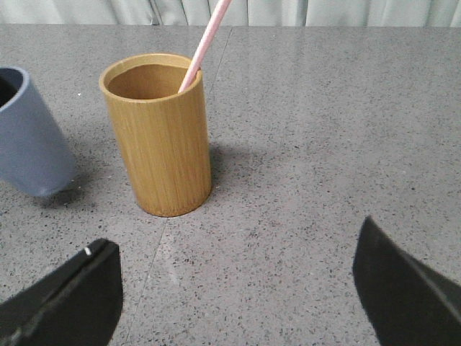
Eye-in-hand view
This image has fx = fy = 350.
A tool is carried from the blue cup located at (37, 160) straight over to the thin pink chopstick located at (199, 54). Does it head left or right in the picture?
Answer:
Right
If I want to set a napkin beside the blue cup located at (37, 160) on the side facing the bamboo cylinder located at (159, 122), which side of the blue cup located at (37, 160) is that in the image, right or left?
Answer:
Right
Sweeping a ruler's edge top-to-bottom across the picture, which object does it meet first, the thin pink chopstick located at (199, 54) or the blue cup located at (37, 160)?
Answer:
The thin pink chopstick
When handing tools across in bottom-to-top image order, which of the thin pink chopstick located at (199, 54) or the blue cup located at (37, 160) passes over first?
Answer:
The blue cup
